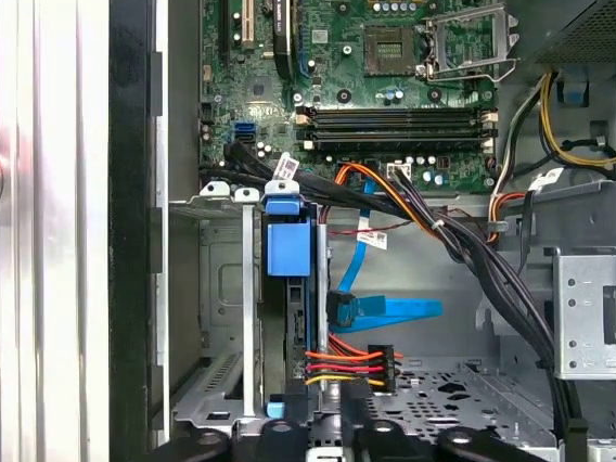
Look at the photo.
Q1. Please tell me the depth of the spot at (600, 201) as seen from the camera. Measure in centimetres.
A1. 23.4 centimetres

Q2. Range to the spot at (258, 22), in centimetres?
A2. 36.6 centimetres

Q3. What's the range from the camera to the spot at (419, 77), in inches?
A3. 14.3 inches

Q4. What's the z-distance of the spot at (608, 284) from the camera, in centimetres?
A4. 21.4 centimetres

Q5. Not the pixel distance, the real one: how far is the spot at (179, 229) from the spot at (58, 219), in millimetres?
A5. 154 millimetres

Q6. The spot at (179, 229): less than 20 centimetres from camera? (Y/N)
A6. N

